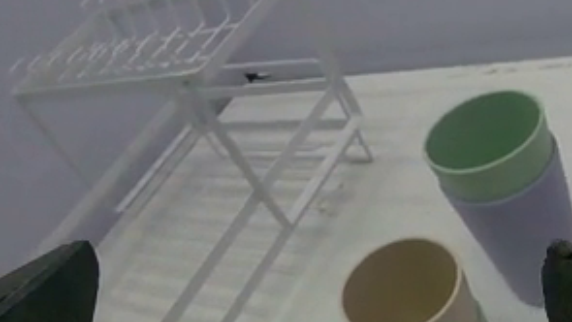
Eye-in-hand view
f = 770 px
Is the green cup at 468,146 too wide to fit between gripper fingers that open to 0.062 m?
yes
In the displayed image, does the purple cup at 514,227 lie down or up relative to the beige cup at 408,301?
up
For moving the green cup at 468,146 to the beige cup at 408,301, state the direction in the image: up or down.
down
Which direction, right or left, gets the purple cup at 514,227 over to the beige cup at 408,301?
left
